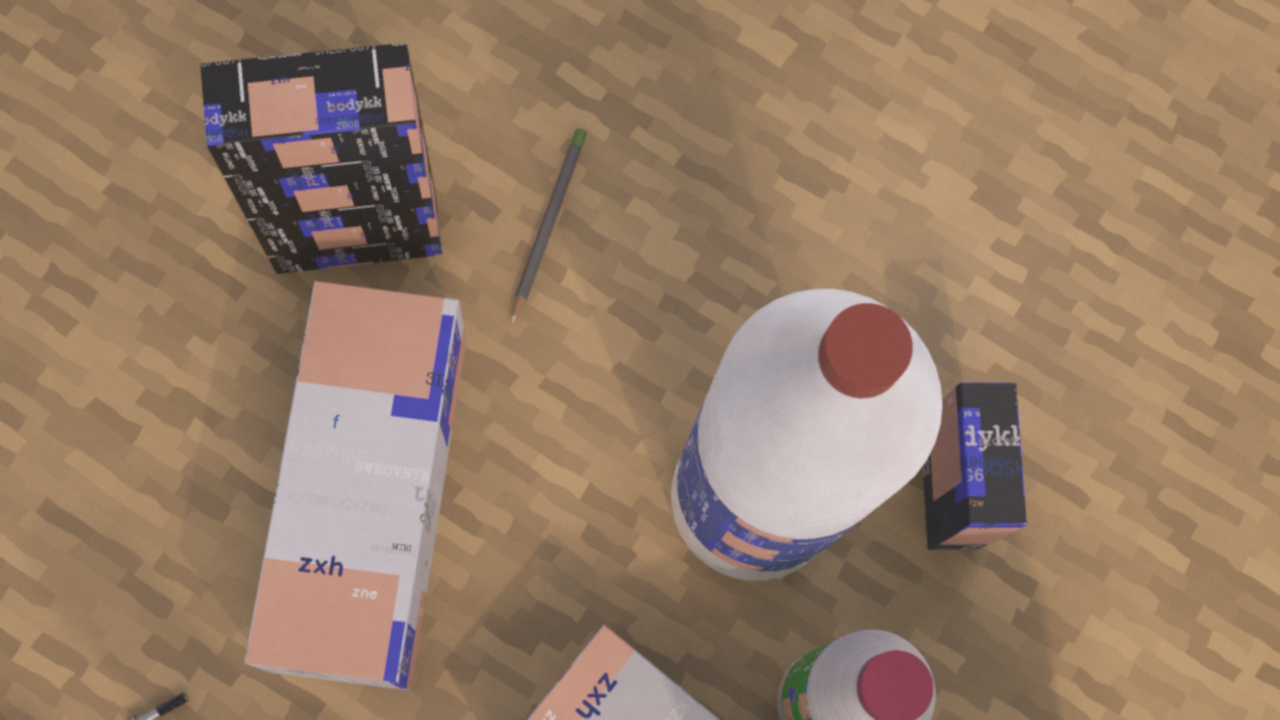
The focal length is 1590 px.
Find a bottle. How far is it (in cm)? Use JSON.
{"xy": [804, 432], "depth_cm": 57.6}
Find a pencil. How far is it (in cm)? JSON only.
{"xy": [549, 220], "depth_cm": 86.4}
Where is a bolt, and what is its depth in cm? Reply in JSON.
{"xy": [162, 708], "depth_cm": 78.9}
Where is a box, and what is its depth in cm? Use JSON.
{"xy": [975, 469], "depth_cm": 75.9}
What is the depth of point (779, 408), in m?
0.579
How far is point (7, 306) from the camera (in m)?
0.842
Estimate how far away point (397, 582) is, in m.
0.742
